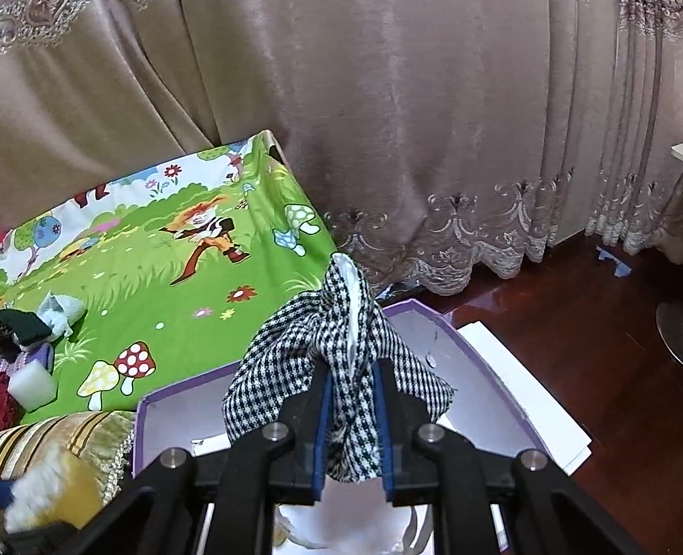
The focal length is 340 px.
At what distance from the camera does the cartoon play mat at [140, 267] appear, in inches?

I'd estimate 18.2in.

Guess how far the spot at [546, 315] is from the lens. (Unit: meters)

Depth: 1.069m.

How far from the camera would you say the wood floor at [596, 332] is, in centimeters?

The depth is 96.3cm.

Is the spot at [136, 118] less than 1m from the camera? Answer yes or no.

Yes

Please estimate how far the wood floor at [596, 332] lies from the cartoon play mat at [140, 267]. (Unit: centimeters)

Estimated: 135.5cm.

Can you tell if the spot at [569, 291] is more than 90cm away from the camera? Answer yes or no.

Yes

